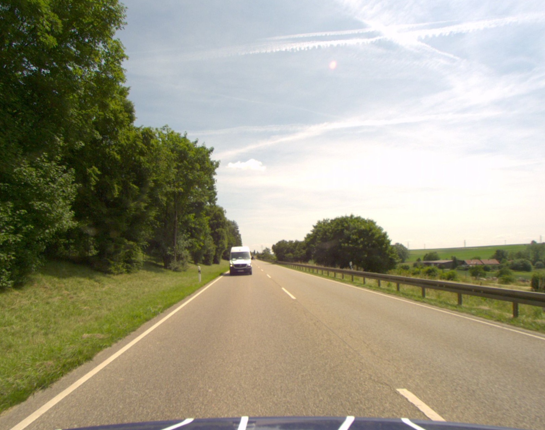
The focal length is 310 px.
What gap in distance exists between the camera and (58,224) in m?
12.4

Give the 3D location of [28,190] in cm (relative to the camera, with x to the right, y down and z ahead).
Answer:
(-923, -92, 1134)

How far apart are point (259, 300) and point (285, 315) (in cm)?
322

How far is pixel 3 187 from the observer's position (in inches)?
409

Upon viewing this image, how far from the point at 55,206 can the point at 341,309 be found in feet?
38.5

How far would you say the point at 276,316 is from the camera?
8.43 m

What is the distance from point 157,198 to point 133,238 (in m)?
4.25

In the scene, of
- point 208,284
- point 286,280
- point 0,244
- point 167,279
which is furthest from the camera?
point 167,279

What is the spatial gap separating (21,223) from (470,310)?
16.2 metres

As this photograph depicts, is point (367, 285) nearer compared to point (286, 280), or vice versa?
point (367, 285)

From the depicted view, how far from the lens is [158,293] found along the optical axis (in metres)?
14.6

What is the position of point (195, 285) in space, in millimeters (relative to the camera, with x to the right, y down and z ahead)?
(-4498, 4156, 17522)

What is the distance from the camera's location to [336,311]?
932 centimetres

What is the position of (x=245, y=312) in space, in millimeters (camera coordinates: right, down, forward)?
(-807, 2980, 9176)

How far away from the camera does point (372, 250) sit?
46339mm

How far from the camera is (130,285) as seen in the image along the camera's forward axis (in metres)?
17.8

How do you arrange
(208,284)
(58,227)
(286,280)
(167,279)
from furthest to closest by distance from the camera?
(167,279) → (286,280) → (208,284) → (58,227)

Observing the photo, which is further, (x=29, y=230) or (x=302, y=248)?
(x=302, y=248)

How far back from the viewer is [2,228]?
10.3m

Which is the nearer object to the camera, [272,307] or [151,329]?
[151,329]

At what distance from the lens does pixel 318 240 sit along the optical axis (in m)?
60.0

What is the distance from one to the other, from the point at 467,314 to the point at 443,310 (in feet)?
2.65

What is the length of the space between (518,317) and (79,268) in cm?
2171
